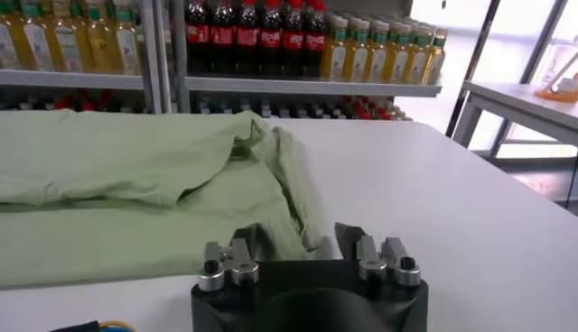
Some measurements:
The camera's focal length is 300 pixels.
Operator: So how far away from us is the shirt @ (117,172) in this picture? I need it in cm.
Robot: ~28 cm
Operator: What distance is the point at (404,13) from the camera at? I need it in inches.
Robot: ~50 in
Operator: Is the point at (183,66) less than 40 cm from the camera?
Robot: no
